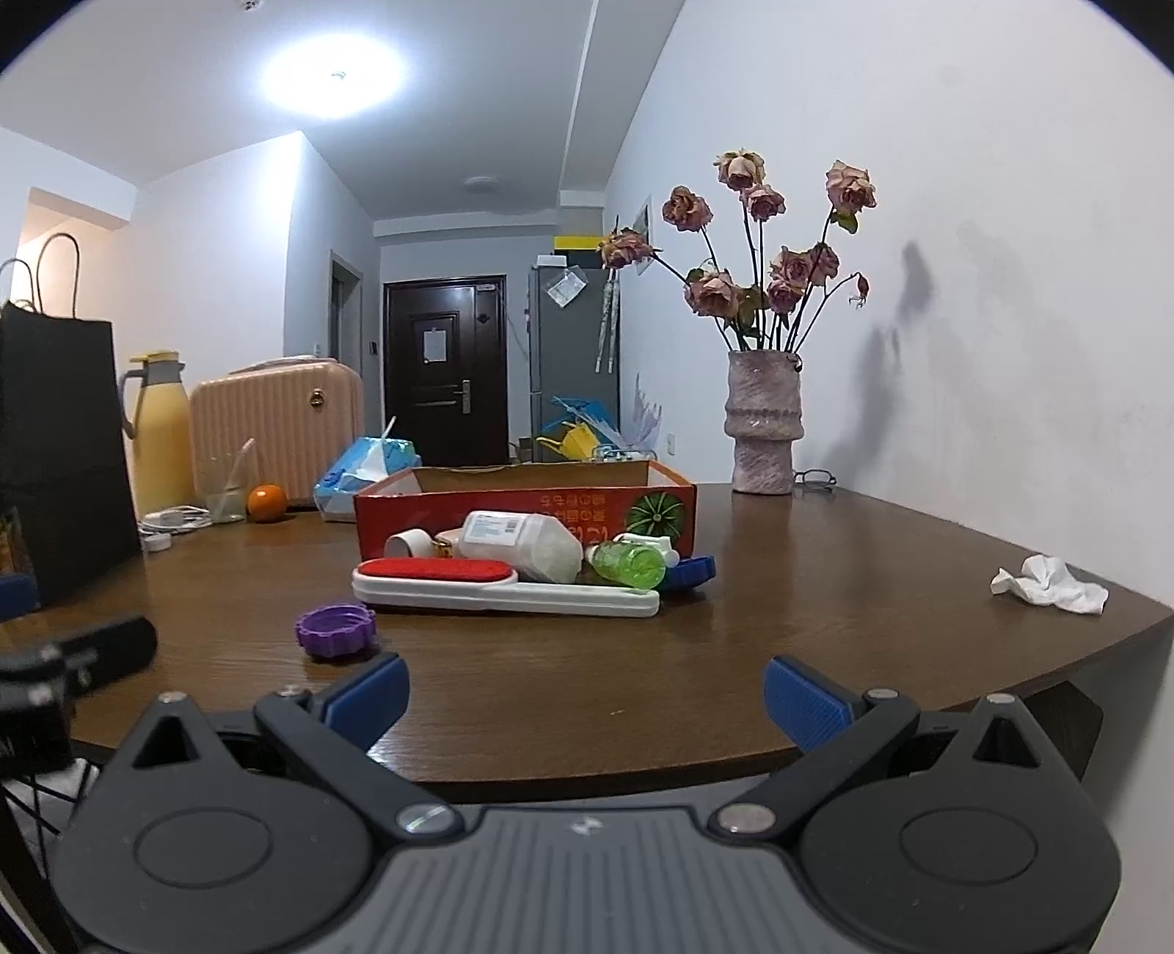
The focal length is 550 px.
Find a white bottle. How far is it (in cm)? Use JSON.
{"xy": [529, 544], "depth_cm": 40.5}
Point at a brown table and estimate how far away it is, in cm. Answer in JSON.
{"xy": [808, 588], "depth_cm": 42.9}
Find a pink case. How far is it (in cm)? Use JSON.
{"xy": [279, 434], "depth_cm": 76.4}
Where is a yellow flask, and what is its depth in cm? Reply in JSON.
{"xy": [158, 434], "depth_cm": 73.0}
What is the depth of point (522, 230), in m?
4.475
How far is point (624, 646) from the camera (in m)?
0.338
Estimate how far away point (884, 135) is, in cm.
64.2
